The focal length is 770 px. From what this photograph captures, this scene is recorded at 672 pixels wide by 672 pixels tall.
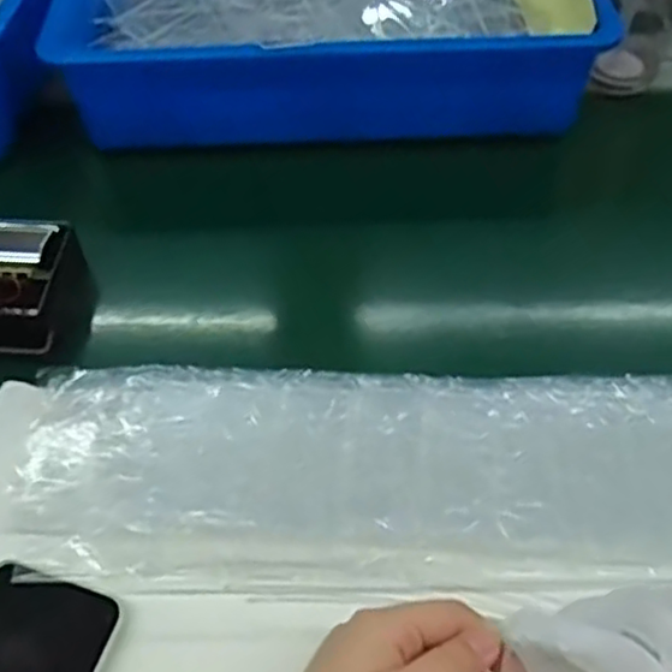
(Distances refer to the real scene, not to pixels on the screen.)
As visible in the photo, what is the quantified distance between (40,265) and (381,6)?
325mm

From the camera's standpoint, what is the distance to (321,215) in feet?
2.358

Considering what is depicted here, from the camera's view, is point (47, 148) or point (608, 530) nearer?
point (608, 530)

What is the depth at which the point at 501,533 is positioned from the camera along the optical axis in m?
0.399

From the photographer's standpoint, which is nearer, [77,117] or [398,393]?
[398,393]

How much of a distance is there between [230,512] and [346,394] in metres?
0.094

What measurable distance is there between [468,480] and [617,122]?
39.7 cm

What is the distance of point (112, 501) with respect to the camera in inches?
16.09

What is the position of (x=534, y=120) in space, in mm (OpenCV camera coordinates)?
(161, -175, 622)

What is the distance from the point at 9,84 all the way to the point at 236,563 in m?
0.417

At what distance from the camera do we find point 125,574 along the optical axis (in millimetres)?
389

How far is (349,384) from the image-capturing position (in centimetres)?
45.2

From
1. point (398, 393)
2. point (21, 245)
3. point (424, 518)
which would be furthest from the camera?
point (21, 245)

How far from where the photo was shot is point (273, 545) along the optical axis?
1.308 ft

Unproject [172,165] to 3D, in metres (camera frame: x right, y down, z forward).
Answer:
(-0.138, -0.144, 0.641)

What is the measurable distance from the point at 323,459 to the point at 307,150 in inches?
13.01

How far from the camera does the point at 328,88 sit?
600 mm

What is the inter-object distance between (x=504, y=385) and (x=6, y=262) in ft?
1.113

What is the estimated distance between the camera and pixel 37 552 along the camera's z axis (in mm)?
395

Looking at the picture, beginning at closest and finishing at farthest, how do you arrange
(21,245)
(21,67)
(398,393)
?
1. (398,393)
2. (21,245)
3. (21,67)

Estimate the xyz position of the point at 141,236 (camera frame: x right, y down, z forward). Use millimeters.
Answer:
(-169, -87, 660)

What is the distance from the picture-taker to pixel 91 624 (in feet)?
1.237

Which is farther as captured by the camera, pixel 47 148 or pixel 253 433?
pixel 47 148
